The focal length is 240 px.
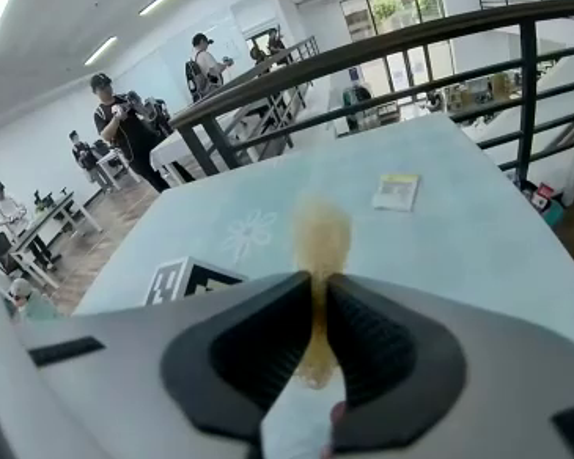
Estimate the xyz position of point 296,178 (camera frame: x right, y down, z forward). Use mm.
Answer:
(25, -144, 668)

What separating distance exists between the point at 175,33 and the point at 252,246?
557.9 cm

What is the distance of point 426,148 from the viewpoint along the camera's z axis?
0.497 meters

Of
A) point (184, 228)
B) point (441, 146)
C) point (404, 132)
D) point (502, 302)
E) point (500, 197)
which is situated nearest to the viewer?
point (502, 302)

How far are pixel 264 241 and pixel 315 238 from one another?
1.440 feet

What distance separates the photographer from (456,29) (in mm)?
475

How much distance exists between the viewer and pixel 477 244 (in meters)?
0.310

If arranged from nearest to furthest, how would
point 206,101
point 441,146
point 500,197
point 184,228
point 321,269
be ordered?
point 321,269, point 500,197, point 441,146, point 184,228, point 206,101

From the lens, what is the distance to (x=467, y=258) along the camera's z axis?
307mm

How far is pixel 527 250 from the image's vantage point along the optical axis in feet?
0.845

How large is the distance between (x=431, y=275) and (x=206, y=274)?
303mm

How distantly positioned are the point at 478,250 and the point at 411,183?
204 millimetres

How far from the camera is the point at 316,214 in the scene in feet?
0.363

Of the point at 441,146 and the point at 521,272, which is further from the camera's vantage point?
the point at 441,146

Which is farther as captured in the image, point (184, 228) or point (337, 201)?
point (184, 228)

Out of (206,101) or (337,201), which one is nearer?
(337,201)

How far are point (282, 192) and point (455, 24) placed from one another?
0.812m

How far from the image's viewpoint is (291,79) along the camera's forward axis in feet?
2.377

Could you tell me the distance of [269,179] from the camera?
2.381 ft

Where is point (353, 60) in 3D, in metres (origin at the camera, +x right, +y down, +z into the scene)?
(0.215, -0.563, 0.642)

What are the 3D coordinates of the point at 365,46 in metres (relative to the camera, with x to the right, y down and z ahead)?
(0.252, -0.597, 0.599)

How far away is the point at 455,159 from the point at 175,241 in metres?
0.775

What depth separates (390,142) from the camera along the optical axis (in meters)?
0.583
